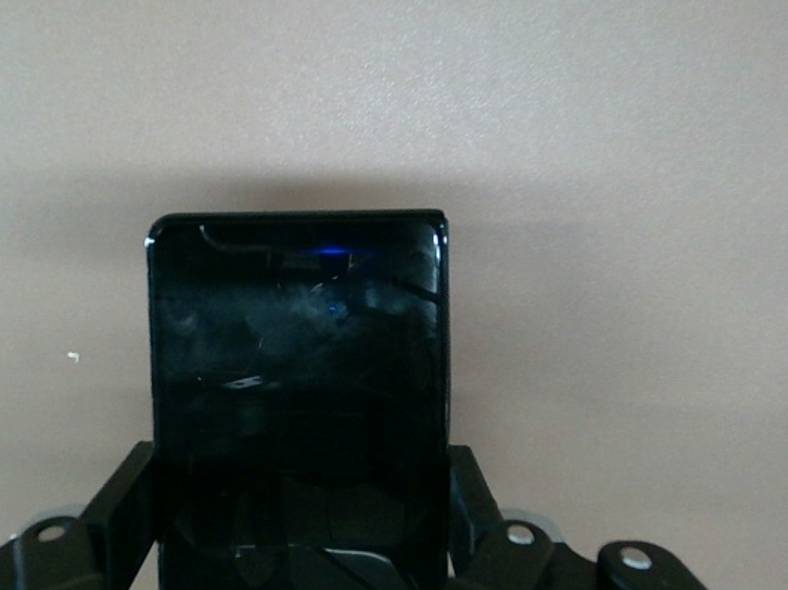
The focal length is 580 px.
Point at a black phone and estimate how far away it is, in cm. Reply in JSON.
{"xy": [300, 324], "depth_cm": 12.9}
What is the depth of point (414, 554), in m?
0.131
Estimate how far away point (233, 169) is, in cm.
19.1
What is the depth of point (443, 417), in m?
0.130
